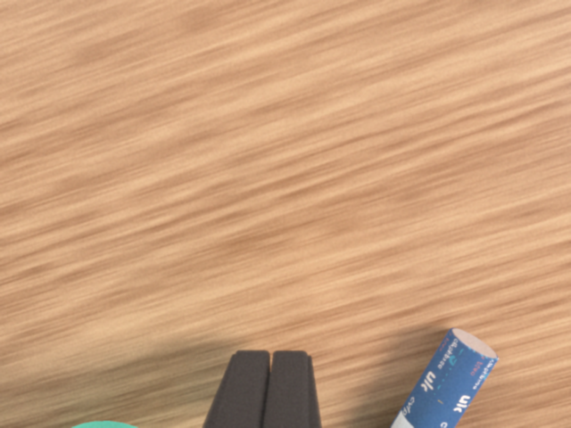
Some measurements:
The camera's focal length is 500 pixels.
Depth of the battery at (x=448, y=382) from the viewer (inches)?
Approx. 5.2 in.
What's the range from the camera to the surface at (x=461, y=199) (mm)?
Approx. 136 mm.
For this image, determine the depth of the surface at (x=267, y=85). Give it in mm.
Approx. 131 mm.
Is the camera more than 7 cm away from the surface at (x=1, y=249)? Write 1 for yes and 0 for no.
1
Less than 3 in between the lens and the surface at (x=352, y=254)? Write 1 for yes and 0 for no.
0
